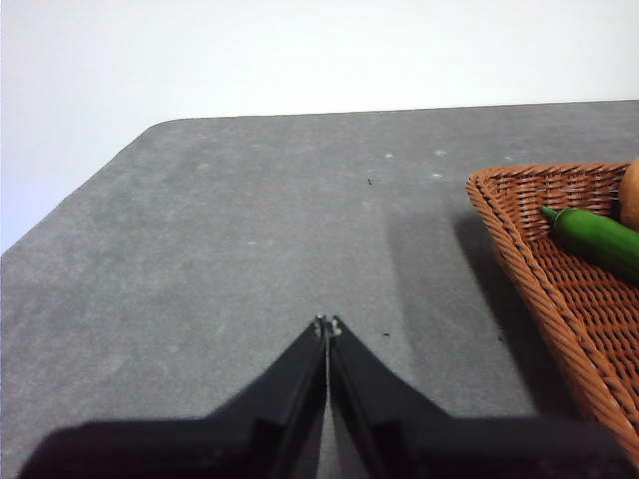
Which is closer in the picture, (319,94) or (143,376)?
(143,376)

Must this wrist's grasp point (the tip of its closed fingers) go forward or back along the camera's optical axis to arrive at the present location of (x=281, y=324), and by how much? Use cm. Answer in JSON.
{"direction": "forward", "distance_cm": 18.0}

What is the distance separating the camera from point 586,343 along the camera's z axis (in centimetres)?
20.0

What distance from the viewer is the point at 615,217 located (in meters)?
0.367

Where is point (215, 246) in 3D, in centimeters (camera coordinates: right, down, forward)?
(-10.0, 0.6, 40.4)

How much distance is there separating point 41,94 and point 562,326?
818 mm

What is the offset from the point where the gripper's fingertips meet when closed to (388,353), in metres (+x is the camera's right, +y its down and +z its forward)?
(0.039, 0.045, 0.153)

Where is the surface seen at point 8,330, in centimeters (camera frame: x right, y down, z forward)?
(-22.5, 6.4, 32.1)

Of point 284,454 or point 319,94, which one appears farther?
point 319,94

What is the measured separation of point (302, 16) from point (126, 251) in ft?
1.489

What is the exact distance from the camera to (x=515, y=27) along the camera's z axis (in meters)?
0.669

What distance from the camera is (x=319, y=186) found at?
0.502 meters

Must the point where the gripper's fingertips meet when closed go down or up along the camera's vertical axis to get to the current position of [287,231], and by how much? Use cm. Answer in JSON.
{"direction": "up", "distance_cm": 3.5}

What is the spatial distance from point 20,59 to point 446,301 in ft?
2.476

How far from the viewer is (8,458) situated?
23.5cm

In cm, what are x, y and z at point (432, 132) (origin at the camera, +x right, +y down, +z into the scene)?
(14.9, -15.2, 64.0)

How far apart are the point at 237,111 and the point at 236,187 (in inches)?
10.93

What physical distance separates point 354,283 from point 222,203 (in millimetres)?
197

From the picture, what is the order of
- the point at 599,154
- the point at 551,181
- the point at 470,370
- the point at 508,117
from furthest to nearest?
the point at 508,117 → the point at 599,154 → the point at 551,181 → the point at 470,370

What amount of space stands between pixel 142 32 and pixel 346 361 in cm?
73.5

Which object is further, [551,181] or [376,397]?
[551,181]

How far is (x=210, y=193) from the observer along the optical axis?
0.500m

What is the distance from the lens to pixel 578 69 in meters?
0.698

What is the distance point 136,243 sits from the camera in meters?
0.414

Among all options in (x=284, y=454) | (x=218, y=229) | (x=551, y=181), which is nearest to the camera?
(x=284, y=454)

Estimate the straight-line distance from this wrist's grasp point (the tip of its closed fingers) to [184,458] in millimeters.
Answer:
83

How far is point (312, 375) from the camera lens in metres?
0.098
